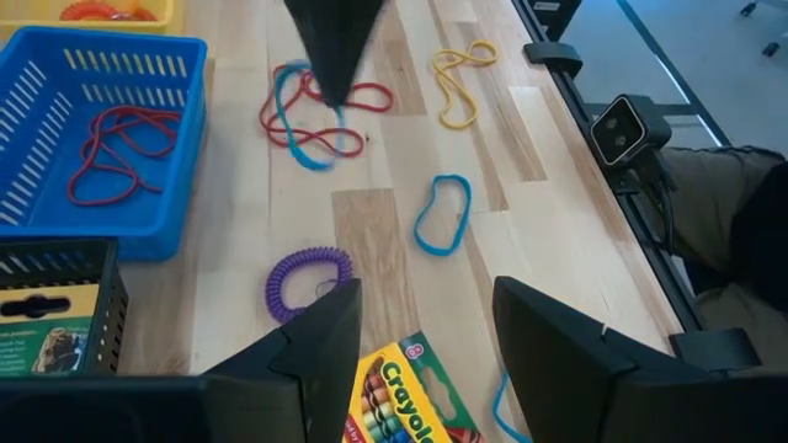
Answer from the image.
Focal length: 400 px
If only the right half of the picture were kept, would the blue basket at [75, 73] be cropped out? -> Yes.
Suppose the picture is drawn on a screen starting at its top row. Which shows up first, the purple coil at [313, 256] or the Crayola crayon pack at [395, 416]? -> The purple coil.
